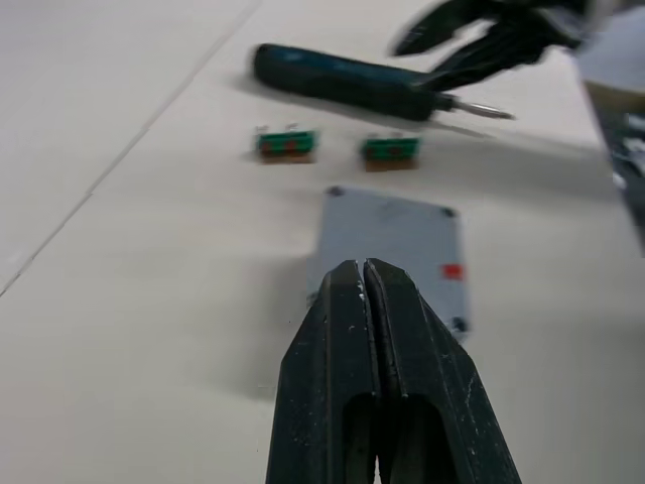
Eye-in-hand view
The electric screwdriver at (354, 83) appears at a camera distance of 12.8 inches.
The straight-line distance between pixel (50, 240) and the electric screwdriver at (354, 83) is 9.6 inches.
The offset in depth of pixel (379, 242) relative to pixel (410, 296) is 4.8 inches.
Comparing how far pixel (50, 240) and pixel (247, 160) are from the camera, the farther is pixel (247, 160).
The 3D distance between pixel (597, 27) and pixel (312, 78) comes to 7.7 inches.
